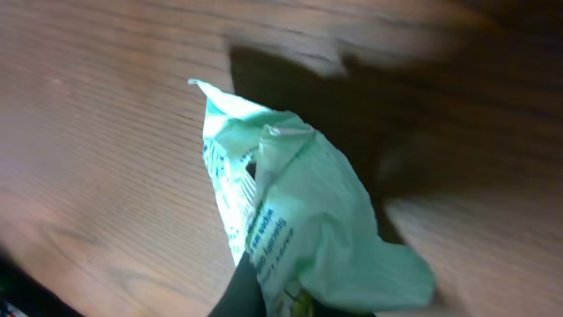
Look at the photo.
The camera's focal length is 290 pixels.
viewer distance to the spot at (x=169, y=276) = 7.3 in
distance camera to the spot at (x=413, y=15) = 2.5 in
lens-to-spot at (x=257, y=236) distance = 2.6 in
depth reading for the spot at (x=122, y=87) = 4.6 in
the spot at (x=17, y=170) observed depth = 8.3 in
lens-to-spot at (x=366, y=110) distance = 3.1 in
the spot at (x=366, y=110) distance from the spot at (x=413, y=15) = 1.0 in
